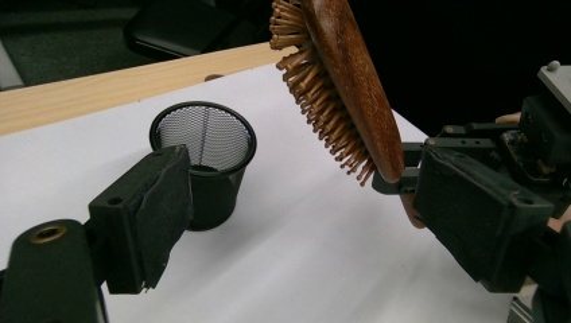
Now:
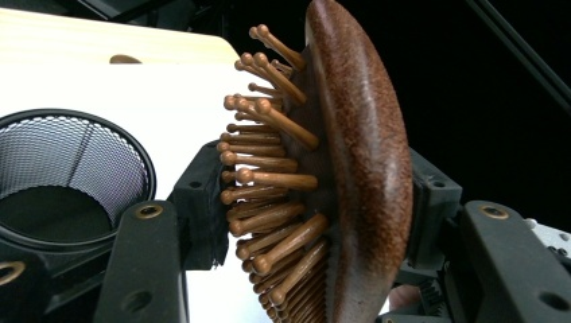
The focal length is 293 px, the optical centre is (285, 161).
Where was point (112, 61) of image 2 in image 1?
[206, 79]
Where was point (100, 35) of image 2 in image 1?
[193, 65]
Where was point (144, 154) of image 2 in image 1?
[243, 119]
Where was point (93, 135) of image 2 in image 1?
[209, 116]
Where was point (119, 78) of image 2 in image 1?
[213, 90]
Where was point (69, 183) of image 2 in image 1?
[201, 161]
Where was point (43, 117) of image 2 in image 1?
[181, 108]
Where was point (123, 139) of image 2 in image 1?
[228, 114]
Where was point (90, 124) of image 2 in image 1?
[206, 108]
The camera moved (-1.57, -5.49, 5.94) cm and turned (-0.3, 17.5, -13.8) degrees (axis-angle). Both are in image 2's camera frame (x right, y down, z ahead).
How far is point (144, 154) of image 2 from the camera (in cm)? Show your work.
In image 1: (243, 119)
Lens distortion: small
Without the rotation = (243, 119) rotated by (0.3, -17.5, 13.8) degrees = (158, 92)
Disparity in y = 92 − 154 = -62 px
Pixels from centre = 92 − 161 = -69 px
Depth = (focal length × move down − pixels from centre × move ahead) ÷ disparity = (293 × (-5.49) − (-69) × 5.94) ÷ (-62) = (-1608.57 − (-409.86)) ÷ (-62) = -1198.71 ÷ (-62) = 19.3 cm
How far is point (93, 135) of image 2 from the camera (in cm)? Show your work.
In image 1: (209, 116)
Lens distortion: small
Without the rotation = (209, 116) rotated by (0.3, -17.5, 13.8) degrees = (118, 77)
Disparity in y = 77 − 135 = -58 px
Pixels from centre = 77 − 161 = -84 px
Depth = (focal length × move down − pixels from centre × move ahead) ÷ disparity = (293 × (-5.49) − (-84) × 5.94) ÷ (-58) = (-1608.57 − (-498.96)) ÷ (-58) = -1109.61 ÷ (-58) = 19.1 cm
